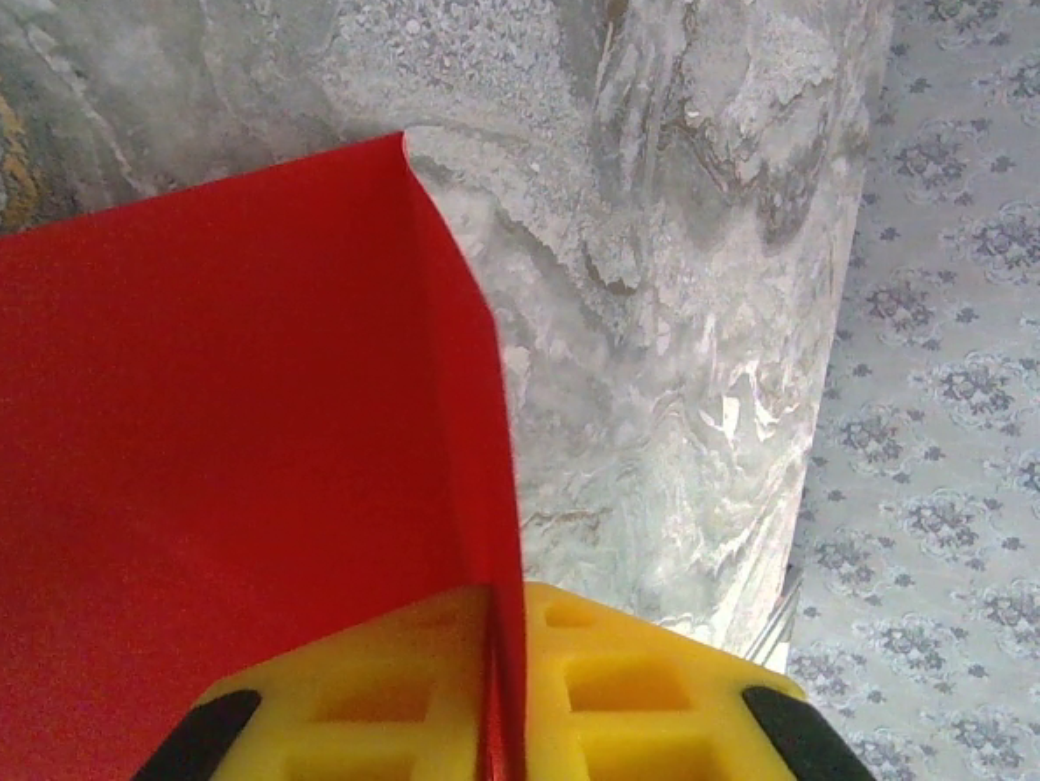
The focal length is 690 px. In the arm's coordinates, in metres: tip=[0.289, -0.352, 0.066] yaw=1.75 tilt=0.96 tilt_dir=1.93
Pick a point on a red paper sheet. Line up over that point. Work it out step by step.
Red paper sheet: pixel (212, 417)
Where the gripper would land: (292, 525)
Gap right in the picture ≈ -0.011 m
Gap up in the picture ≈ 0.023 m
Picture right, in the arm's axes = (cos(yaw), sin(yaw)) = (cos(1.75), sin(1.75)) = (-0.178, 0.984)
Picture up, in the arm's axes = (-sin(yaw), cos(yaw)) = (-0.984, -0.178)
Move = gap right × picture right + gap up × picture up = -0.011 × (-0.178, 0.984) + 0.023 × (-0.984, -0.178) = (-0.021, -0.015) m
Target = tip + move = (0.289, -0.352) + (-0.021, -0.015) = (0.268, -0.367) m
Distance to move = √((-0.021)² + (-0.015)²) = 0.026 m
Lined up already (within 0.02 m)? 0.026 ≥ 0.02, so no
